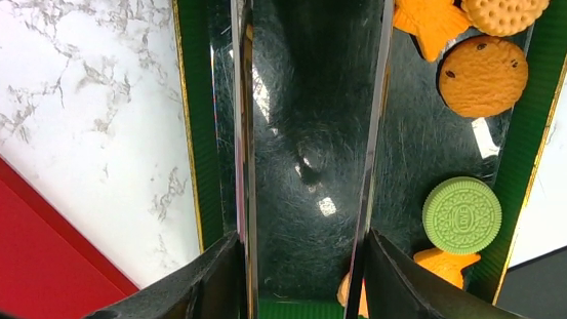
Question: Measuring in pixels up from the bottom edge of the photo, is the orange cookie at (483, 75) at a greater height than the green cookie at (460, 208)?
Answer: Yes

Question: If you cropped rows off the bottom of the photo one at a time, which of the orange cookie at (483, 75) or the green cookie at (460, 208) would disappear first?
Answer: The green cookie

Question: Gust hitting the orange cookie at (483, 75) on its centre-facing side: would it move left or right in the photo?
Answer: Right

